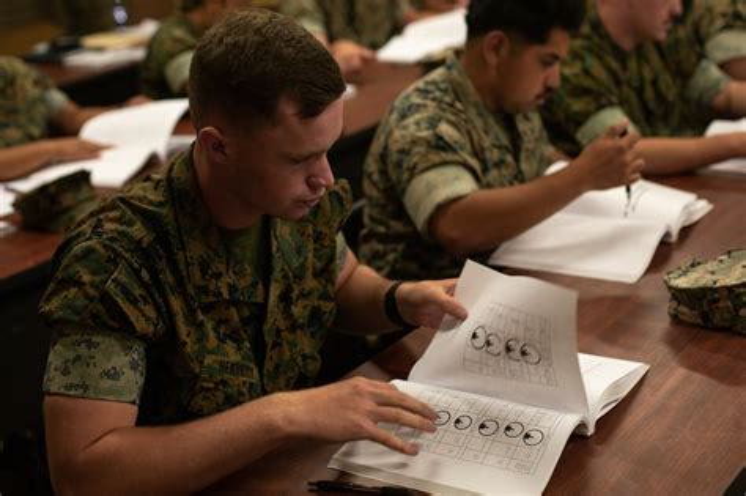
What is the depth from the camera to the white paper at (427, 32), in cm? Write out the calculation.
Edges: (376, 54), (466, 28)
Physical size across the line of sight: about 33.7 cm
Apparent size = sqrt((466 - 376)^2 + (54 - 28)^2) = 94 px
Focal length: about 970 px
Distance from the camera = focal length * physical size / apparent size = 970 * 33.7 / 94 = 347.8 cm
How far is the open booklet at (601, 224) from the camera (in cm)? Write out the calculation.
Edges: (489, 263), (712, 204)
Physical size across the line of sight: about 40.1 cm
Apparent size = sqrt((712 - 489)^2 + (263 - 204)^2) = 231 px
Distance from the camera = focal length * physical size / apparent size = 970 * 40.1 / 231 = 168.4 cm
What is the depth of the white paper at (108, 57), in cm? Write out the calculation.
Edges: (61, 59), (145, 56)
Physical size across the line of sight: about 33.5 cm
Apparent size = sqrt((145 - 61)^2 + (59 - 56)^2) = 84 px
Distance from the camera = focal length * physical size / apparent size = 970 * 33.5 / 84 = 386.8 cm
